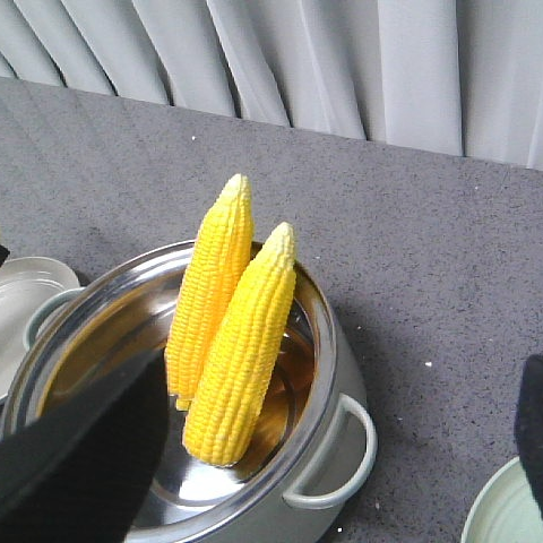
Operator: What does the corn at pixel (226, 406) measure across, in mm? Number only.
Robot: 45
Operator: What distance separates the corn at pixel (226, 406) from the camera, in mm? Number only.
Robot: 402
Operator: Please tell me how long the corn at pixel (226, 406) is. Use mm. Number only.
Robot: 179
